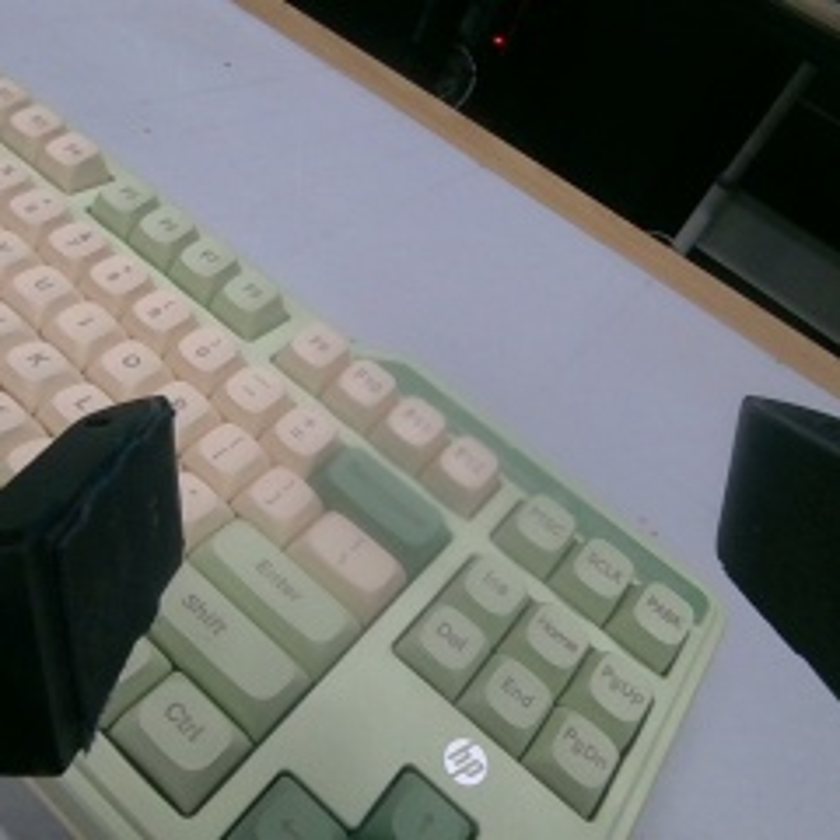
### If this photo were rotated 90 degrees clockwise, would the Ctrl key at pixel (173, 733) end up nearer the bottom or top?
top

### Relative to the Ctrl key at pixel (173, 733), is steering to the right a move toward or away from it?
away from

